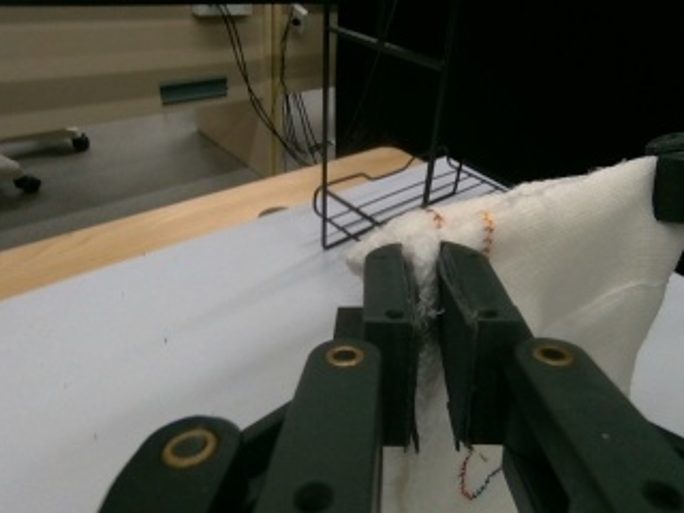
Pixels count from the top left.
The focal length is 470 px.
(1) Along the viewing direction, how far away is the spot at column 387, row 197?
Solution: 52.0 cm
(2) How far from the camera would you say the cloth near column 573, row 257 is? Answer skip if you can't see it.
Solution: 13.9 cm
